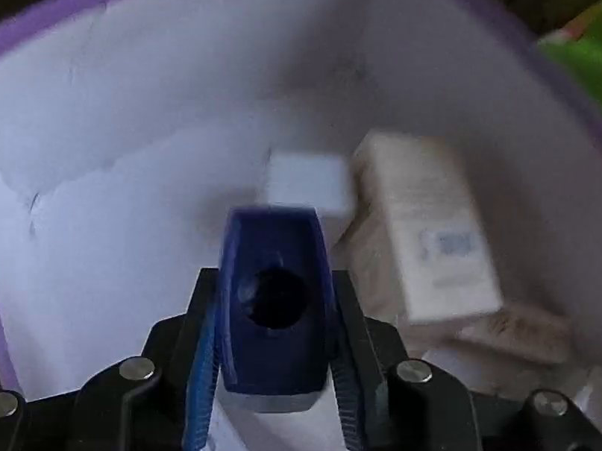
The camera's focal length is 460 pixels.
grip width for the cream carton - 7 cm
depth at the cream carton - 20 cm
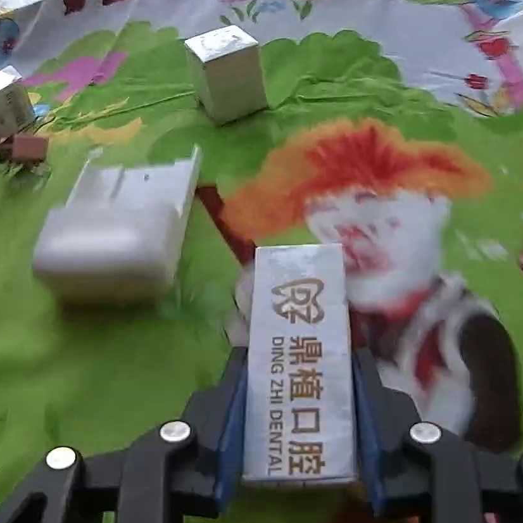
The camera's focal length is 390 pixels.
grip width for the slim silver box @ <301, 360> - 3 cm
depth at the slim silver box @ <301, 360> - 11 cm
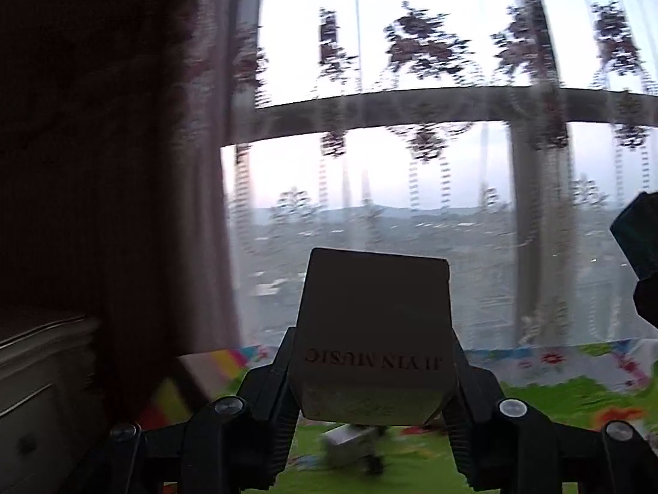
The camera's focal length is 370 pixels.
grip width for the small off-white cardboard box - 4 cm
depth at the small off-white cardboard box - 9 cm
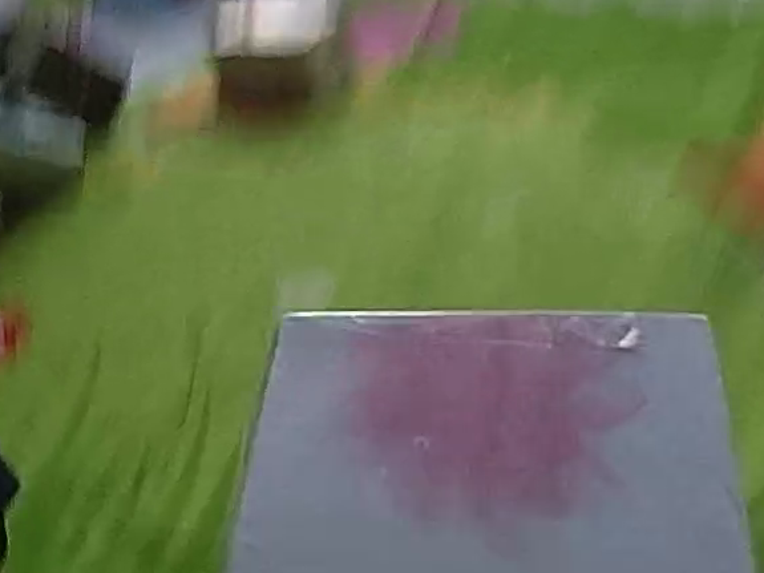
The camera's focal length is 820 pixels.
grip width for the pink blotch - 3 cm
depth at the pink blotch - 11 cm
